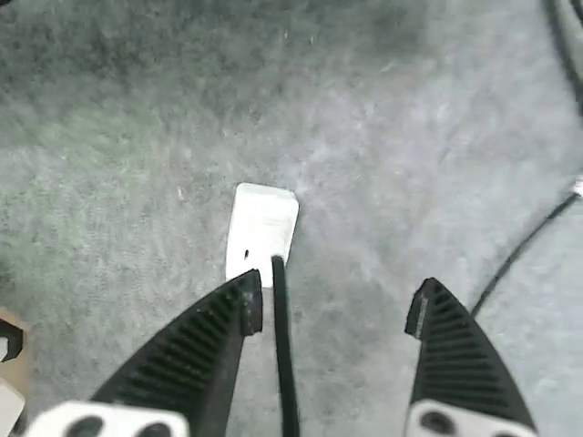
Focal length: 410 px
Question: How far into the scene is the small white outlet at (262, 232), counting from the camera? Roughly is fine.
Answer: That's 21 cm.

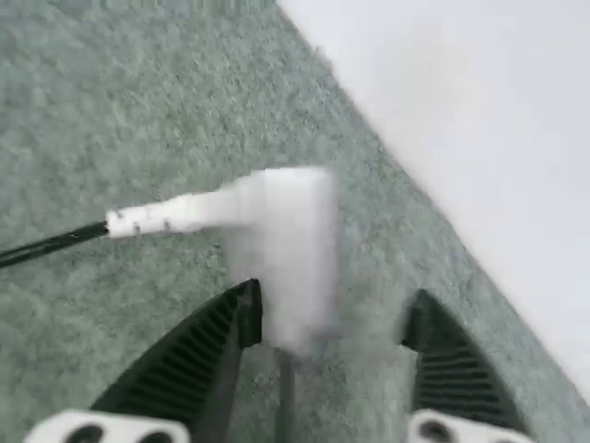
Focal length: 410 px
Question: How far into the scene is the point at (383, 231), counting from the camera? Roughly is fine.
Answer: That's 21 cm.

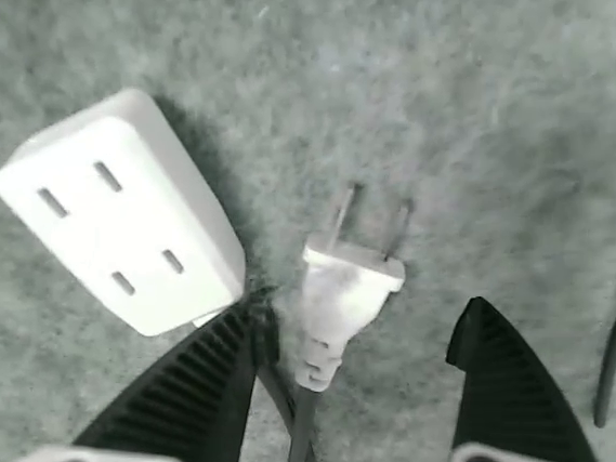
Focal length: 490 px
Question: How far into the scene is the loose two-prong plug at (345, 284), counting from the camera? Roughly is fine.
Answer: That's 12 cm.

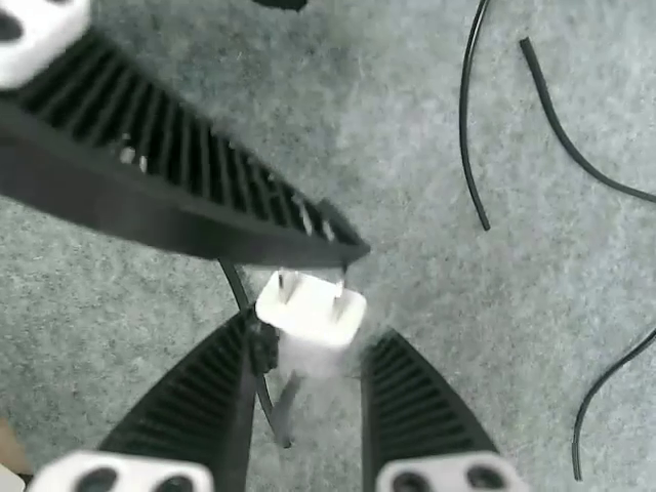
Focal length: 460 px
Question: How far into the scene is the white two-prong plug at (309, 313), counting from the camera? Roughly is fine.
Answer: That's 11 cm.

